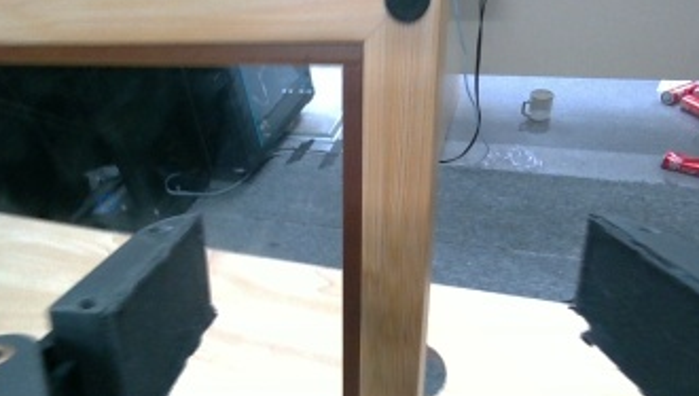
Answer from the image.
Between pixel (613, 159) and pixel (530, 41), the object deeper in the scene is pixel (613, 159).
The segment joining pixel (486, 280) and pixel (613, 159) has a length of 71cm.
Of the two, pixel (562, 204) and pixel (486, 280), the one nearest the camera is pixel (486, 280).
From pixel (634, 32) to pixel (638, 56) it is 7cm.
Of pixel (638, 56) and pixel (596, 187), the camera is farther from pixel (596, 187).
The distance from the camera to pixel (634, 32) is 123cm.
